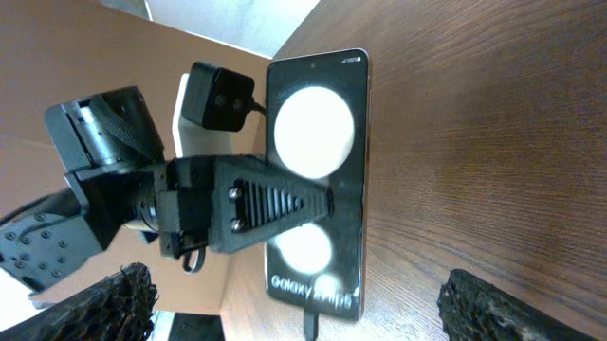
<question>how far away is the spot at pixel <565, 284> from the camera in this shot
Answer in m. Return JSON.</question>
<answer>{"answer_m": 0.145}</answer>
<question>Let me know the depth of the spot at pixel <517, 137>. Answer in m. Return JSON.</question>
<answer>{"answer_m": 0.182}</answer>
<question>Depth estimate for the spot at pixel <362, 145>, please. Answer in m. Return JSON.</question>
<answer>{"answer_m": 0.173}</answer>
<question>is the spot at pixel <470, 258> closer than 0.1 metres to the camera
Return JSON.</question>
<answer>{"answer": false}</answer>
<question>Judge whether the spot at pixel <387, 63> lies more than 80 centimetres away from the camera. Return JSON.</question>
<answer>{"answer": false}</answer>
